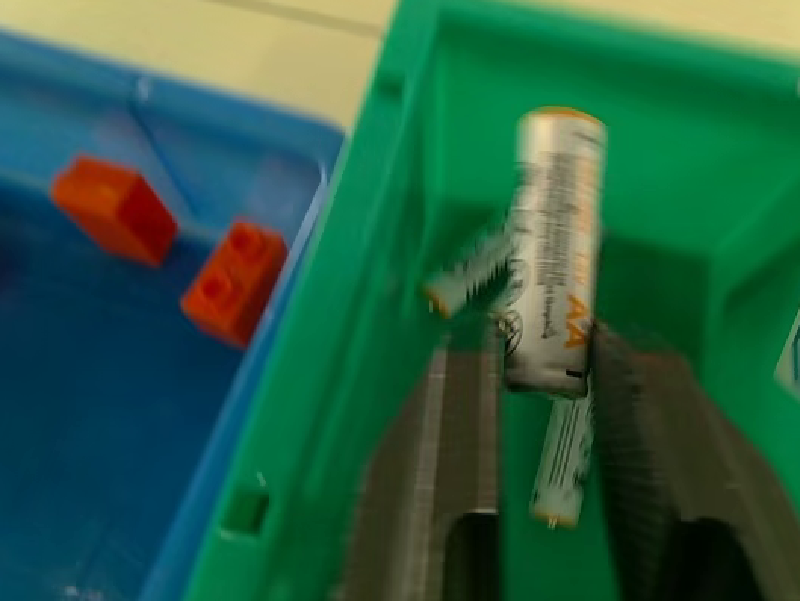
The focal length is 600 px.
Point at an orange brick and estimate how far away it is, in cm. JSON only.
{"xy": [102, 196], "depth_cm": 18.0}
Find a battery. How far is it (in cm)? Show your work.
Pixel: (555, 226)
Endpoints: (513, 247), (596, 255)
Size in pixels = √((596 - 513)² + (255 - 247)²) = 83 px
Real size ≈ 1.5 cm
Distance = focal length × real size / size in pixels = 600 × 1.5 / 83 = 10.8 cm
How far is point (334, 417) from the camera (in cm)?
11.8
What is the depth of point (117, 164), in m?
0.184
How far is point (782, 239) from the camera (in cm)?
17.0
